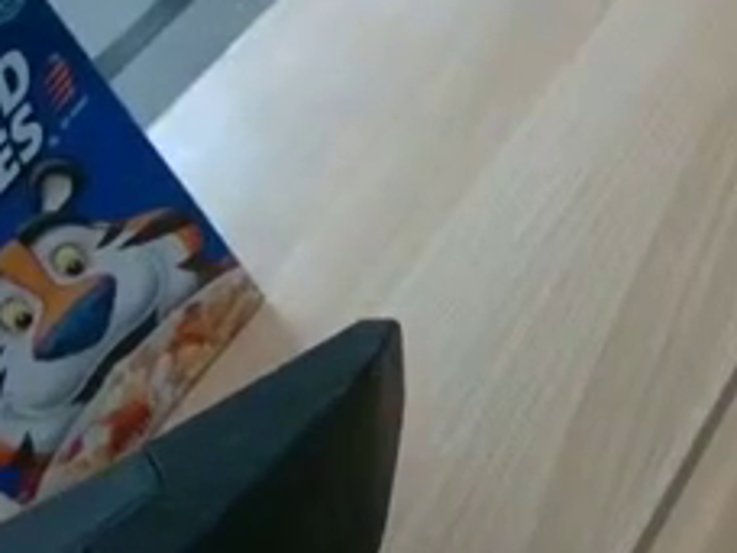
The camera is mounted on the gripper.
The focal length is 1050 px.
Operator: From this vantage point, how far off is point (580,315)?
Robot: Roughly 25.4 centimeters from the viewpoint.
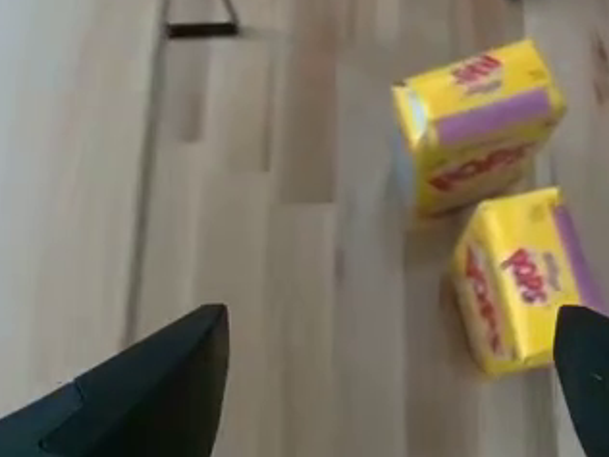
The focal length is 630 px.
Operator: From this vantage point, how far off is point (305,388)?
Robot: Roughly 38.1 centimeters from the viewpoint.
